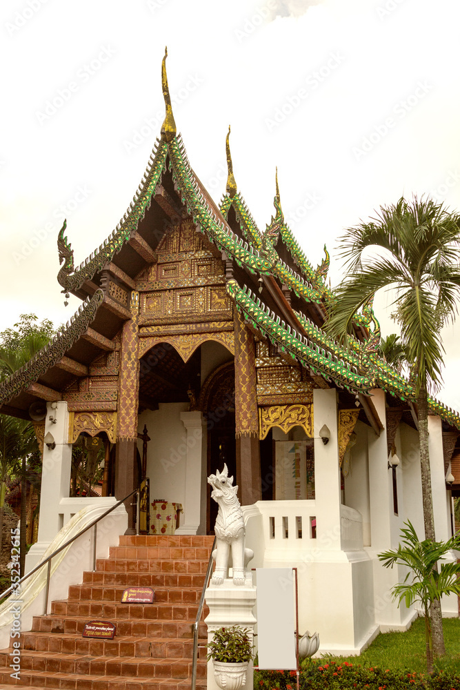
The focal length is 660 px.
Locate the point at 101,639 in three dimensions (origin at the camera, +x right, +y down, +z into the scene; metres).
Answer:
(-1.37, 3.12, 7.00)

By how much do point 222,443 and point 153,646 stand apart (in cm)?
587

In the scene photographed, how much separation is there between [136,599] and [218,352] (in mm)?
5558

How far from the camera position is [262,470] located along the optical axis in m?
12.3

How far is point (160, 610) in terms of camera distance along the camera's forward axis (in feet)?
24.4

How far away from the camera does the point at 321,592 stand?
8.45 meters

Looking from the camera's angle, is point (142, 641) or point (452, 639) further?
point (452, 639)

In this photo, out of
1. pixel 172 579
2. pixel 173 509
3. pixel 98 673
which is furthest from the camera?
pixel 173 509

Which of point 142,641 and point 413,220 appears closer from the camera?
point 142,641

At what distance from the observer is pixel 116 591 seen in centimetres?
788

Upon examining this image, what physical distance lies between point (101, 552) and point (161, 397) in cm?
418

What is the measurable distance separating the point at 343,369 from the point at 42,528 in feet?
16.6

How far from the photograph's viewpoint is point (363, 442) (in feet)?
37.0

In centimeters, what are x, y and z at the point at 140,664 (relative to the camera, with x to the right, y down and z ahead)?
(-88, 314, 649)

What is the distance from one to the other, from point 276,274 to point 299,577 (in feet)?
14.7

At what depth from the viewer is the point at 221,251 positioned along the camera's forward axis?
31.6 ft

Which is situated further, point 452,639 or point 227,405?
point 227,405

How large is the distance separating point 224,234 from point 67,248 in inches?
97.8

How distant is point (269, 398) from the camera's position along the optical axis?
9516 millimetres

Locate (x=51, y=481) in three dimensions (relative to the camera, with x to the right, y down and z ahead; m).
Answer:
(-2.71, 2.06, 10.02)

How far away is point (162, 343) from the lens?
10867 millimetres

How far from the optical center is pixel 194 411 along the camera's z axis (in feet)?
39.8

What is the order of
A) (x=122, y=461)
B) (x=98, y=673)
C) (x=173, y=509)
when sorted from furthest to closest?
(x=173, y=509)
(x=122, y=461)
(x=98, y=673)
